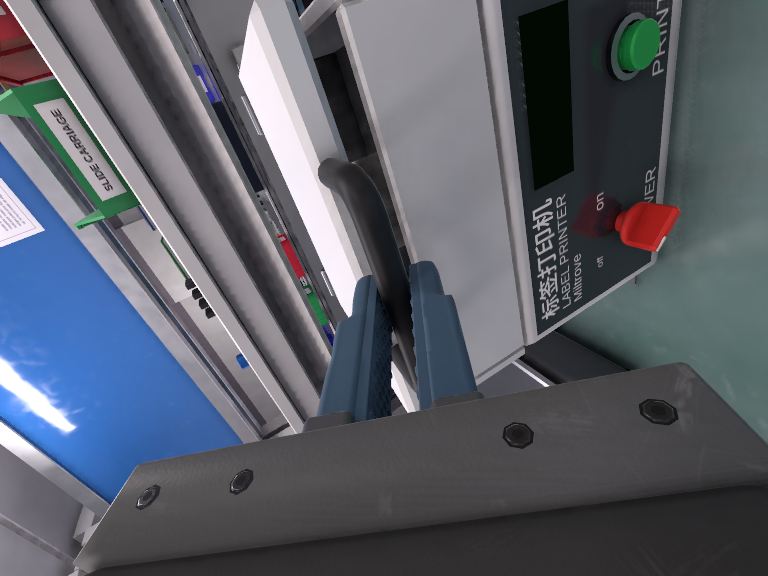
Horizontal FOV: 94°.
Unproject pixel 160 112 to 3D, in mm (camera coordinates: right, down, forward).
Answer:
(-261, -205, 419)

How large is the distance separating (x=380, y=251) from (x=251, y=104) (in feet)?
0.726

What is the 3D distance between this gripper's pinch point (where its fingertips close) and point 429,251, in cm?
3.6

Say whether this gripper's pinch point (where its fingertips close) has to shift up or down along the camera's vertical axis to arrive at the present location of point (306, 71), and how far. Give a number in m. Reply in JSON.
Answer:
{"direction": "up", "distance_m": 0.078}

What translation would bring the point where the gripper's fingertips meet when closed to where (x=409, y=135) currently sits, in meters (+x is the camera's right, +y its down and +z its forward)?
(0.004, -0.066, 0.001)

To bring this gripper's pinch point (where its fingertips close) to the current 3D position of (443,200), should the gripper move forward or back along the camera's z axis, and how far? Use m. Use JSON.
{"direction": "forward", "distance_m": 0.020}

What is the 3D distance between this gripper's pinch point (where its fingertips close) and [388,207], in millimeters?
87

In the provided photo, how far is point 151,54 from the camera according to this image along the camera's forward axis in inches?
15.19

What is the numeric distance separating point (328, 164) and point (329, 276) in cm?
20.5

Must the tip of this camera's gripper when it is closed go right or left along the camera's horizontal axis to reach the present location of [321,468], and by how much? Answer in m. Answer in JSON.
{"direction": "left", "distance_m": 0.018}

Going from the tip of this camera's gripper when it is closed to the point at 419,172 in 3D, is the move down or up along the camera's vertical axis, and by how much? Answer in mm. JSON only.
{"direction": "up", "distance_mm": 52}

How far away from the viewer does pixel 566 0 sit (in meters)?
0.164

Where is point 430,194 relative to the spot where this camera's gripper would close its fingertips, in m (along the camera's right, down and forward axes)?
(0.015, -0.044, 0.016)

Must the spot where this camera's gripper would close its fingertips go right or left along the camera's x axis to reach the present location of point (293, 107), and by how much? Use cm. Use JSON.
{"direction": "left", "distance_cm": 4.1}

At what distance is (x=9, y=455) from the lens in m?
0.789

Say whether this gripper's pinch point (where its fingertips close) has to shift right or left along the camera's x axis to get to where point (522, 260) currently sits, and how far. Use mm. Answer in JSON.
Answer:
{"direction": "right", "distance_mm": 75}

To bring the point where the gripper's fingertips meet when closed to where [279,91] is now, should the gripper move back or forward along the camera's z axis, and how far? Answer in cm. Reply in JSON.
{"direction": "back", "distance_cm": 2.2}

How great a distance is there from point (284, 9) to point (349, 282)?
12.3 cm

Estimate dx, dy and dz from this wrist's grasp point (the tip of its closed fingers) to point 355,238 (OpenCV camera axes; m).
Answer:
(-0.020, -0.022, 0.007)

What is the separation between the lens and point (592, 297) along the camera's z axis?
0.256m
